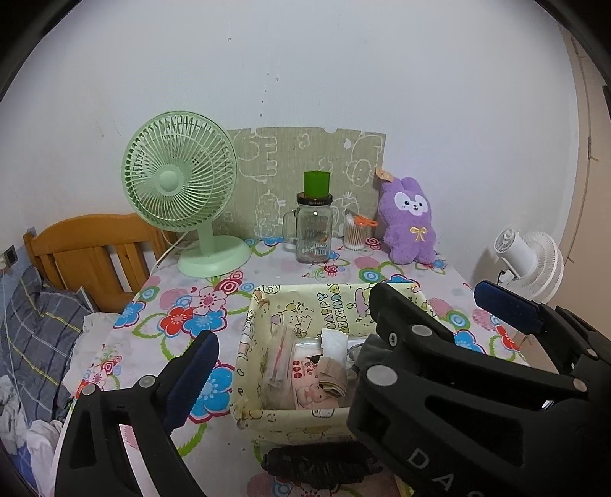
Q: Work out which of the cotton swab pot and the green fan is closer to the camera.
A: the green fan
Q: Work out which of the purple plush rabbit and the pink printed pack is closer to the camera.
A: the pink printed pack
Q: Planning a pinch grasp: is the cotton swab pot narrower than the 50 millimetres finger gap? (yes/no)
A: no
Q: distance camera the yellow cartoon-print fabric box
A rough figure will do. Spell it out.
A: two hundred sixty-six millimetres
